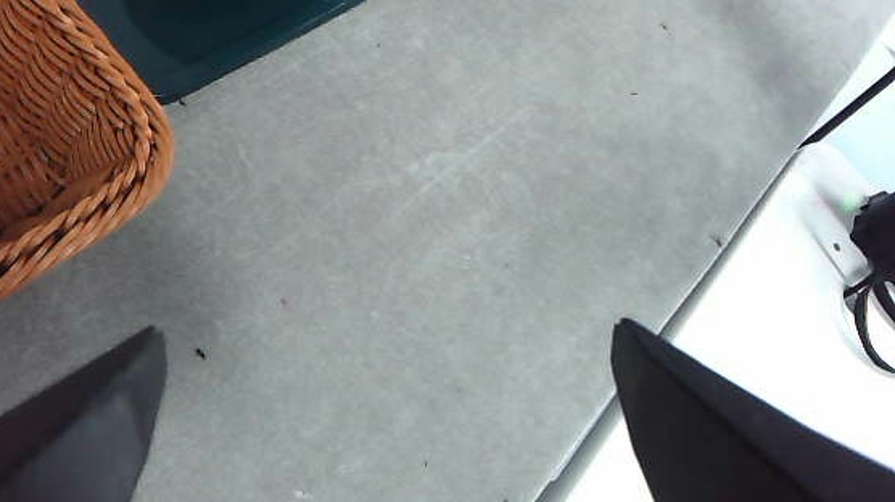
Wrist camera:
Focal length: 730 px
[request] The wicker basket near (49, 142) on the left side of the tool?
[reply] Yes.
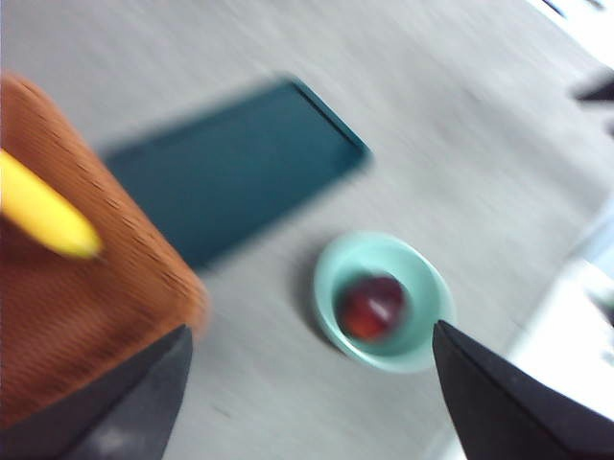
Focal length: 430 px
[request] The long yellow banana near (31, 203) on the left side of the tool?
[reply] Yes.
